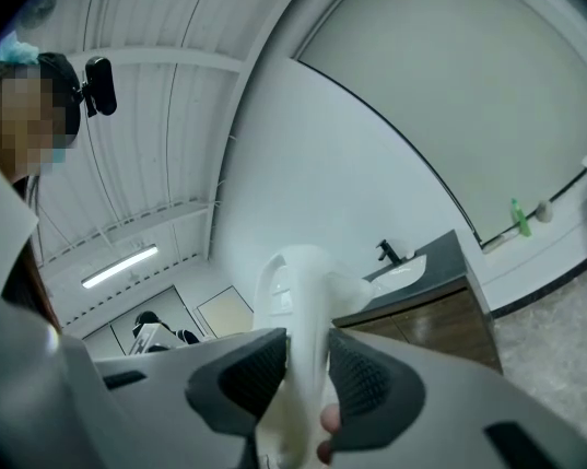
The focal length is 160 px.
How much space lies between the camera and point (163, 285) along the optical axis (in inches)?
118.18

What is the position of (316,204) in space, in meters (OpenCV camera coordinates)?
(0.178, -0.233, 1.277)

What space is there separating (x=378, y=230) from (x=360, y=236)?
5.82 inches

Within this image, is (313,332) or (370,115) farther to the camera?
(370,115)

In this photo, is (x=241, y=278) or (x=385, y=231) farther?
(x=241, y=278)

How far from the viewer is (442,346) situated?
0.474 meters

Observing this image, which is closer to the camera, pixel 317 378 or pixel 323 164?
pixel 317 378

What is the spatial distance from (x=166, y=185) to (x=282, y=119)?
5.112ft

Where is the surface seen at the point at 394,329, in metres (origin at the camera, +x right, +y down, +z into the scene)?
(0.477, 0.456, 0.634)

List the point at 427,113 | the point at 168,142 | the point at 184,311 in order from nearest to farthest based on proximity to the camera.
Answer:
the point at 427,113, the point at 168,142, the point at 184,311

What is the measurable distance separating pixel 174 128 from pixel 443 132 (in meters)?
2.146

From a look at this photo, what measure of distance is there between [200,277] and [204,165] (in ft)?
8.073

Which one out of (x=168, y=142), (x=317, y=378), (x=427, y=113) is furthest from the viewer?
(x=168, y=142)

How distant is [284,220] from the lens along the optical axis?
158.8cm

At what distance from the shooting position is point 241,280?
2980 millimetres

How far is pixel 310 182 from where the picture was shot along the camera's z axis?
1.237 m

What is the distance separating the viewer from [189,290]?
311.9 cm

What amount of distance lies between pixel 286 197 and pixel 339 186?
1.735 ft

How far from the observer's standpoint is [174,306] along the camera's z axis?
292.8 cm

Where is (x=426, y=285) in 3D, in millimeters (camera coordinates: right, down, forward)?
(498, 190, 488)

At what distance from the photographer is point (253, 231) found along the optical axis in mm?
2047

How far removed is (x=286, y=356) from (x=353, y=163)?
3.591 feet

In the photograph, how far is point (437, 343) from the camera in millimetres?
488
